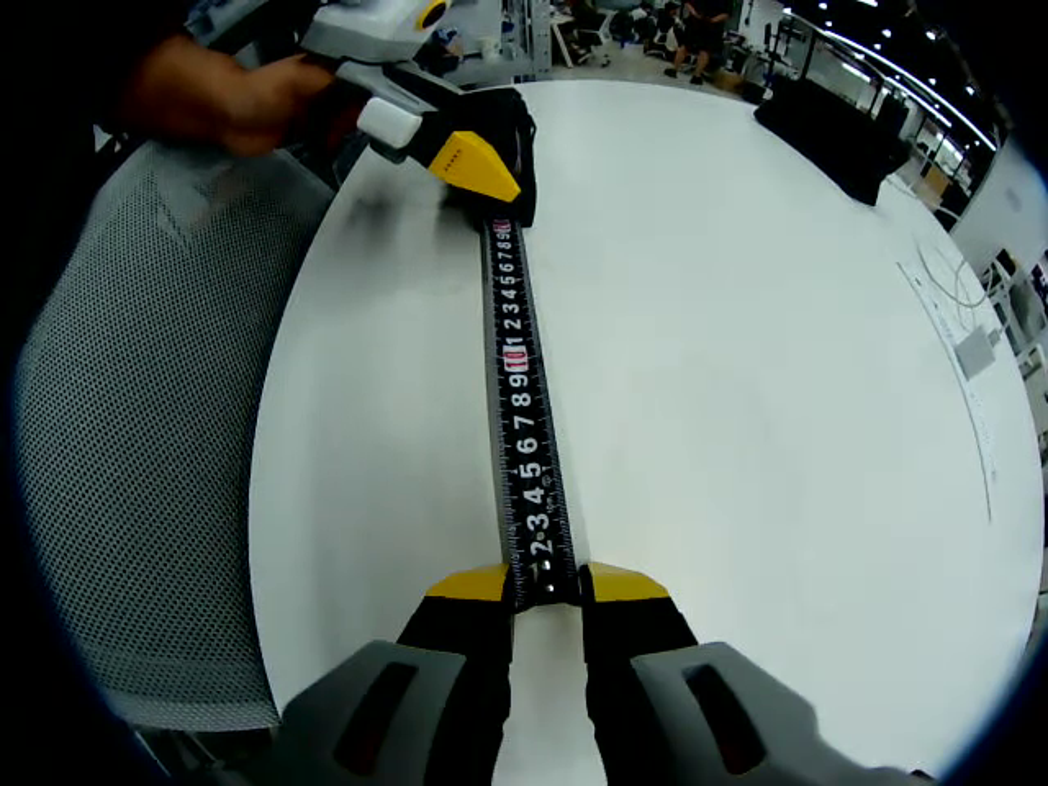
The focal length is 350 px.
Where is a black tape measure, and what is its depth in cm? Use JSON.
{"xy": [533, 506], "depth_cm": 12.1}
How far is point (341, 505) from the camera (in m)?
0.138
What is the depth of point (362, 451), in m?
0.149
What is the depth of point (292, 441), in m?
0.152
